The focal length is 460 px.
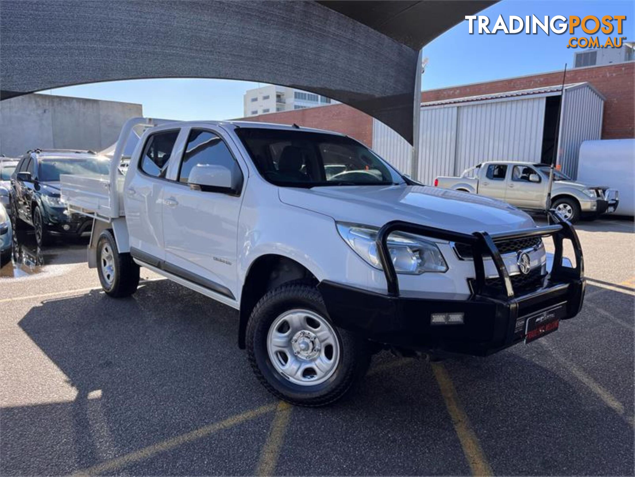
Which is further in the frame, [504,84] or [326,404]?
[504,84]

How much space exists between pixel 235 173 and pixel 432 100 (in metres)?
21.5

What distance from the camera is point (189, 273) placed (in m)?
4.13

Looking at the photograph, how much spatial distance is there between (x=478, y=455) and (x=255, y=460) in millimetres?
1266

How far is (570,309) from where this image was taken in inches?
122

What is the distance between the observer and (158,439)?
2764 mm

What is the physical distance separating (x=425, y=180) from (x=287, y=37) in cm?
1275

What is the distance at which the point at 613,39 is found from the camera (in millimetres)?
13430

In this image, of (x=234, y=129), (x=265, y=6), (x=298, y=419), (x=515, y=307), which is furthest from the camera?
(x=265, y=6)

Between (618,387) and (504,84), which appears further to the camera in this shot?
(504,84)

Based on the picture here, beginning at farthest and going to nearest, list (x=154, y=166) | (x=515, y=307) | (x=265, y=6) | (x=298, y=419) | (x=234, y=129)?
1. (x=265, y=6)
2. (x=154, y=166)
3. (x=234, y=129)
4. (x=298, y=419)
5. (x=515, y=307)

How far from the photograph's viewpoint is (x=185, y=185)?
4141 millimetres

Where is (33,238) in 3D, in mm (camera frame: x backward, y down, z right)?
(-10008, 7, -6140)

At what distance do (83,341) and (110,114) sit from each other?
3111cm

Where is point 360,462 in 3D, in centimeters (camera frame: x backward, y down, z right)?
(-257, 124, 24)

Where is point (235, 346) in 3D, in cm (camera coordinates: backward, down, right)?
(-414, 97, -74)

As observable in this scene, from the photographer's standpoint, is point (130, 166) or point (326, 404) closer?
point (326, 404)

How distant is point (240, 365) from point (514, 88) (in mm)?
20271

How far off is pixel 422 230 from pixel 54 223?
316 inches

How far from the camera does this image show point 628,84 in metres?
17.3

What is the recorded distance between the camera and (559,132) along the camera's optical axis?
13.4 m

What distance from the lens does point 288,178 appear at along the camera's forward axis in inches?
146

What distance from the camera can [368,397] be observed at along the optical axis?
3.27 metres
